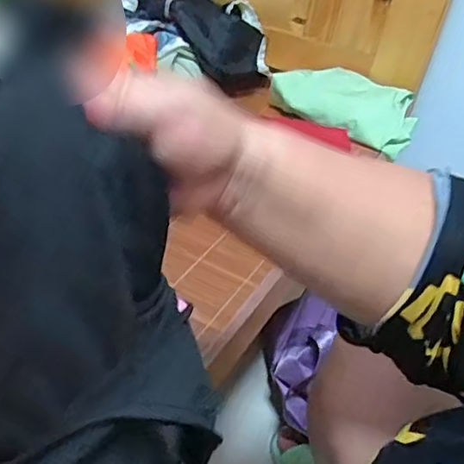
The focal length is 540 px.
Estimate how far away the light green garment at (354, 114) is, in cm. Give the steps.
Opposite edges: (272, 73), (411, 135)
Actual size ≈ 24.0 cm
Size in the image = √((411 - 272)² + (135 - 73)²) = 152 px
Depth = focal length × actual size / size in the image = 540 × 24.0 / 152 = 85.3 cm
